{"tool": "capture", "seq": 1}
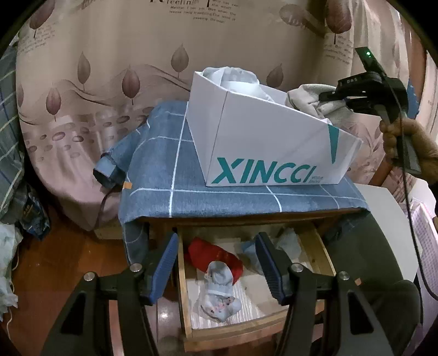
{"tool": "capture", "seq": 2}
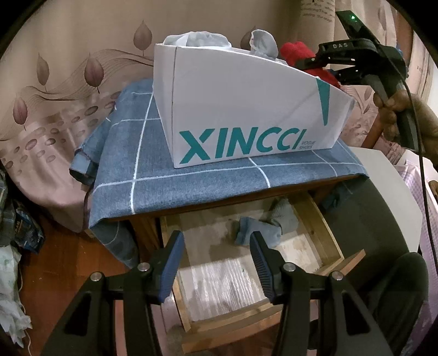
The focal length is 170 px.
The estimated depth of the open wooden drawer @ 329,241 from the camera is 12.7 inches.
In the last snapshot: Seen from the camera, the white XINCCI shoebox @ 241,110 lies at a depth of 5.4 inches.
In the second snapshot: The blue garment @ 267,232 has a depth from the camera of 13.6 inches.
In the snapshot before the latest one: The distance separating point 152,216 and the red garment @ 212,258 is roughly 8.2 inches.
